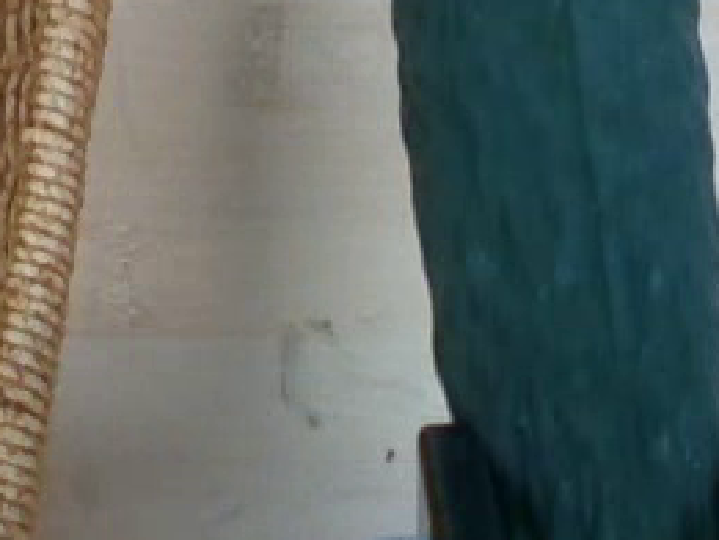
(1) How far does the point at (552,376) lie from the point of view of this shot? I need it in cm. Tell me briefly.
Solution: Measured from the camera, the point at (552,376) is 17.8 centimeters away.
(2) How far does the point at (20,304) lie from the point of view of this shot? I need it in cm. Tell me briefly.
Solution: Measured from the camera, the point at (20,304) is 25.0 centimeters away.
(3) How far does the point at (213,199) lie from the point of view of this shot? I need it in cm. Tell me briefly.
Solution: Measured from the camera, the point at (213,199) is 33.3 centimeters away.
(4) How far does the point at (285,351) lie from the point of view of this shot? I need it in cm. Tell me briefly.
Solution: Measured from the camera, the point at (285,351) is 32.4 centimeters away.
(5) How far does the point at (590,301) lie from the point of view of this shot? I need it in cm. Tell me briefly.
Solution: Measured from the camera, the point at (590,301) is 17.8 centimeters away.
